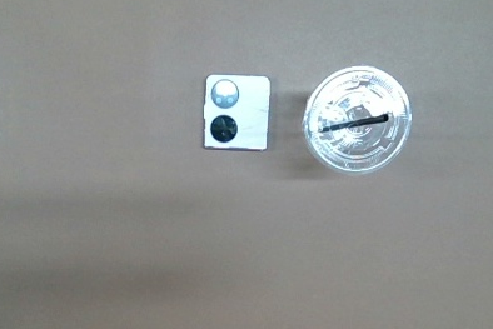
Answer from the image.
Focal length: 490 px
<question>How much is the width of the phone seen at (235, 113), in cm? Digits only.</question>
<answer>7.8</answer>
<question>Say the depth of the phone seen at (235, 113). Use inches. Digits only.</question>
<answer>22.5</answer>
